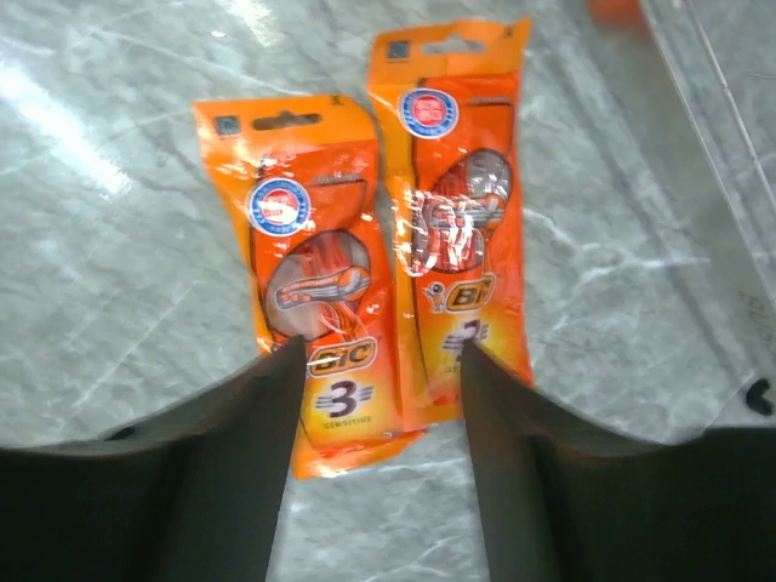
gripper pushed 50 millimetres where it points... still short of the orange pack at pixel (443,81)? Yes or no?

Yes

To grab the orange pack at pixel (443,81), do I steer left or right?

Right

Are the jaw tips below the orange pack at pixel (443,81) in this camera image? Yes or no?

Yes

